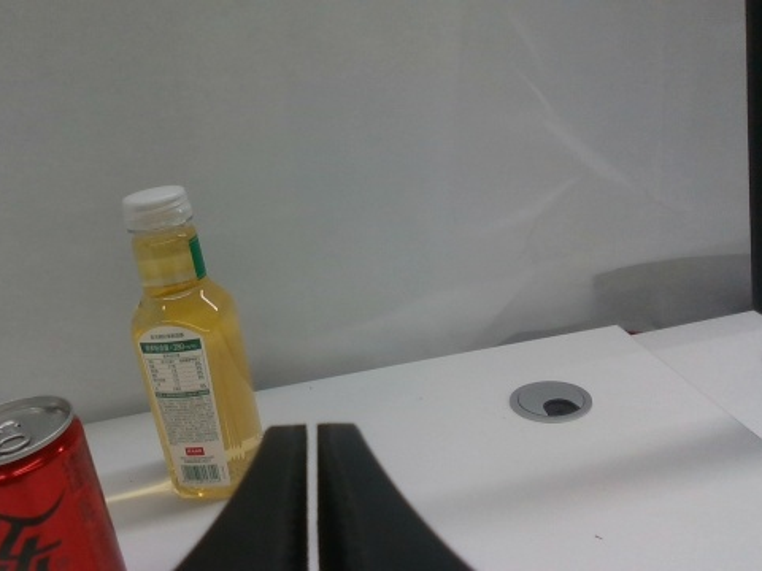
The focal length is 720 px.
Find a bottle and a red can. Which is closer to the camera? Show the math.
Bottle: pixel (186, 325), depth ≈ 43.2 cm
Red can: pixel (21, 473), depth ≈ 30.7 cm
Depths: 30.7 < 43.2
Closer to the camera: red can
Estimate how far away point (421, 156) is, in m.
0.585
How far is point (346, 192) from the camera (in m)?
0.585
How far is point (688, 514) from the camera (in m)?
0.393
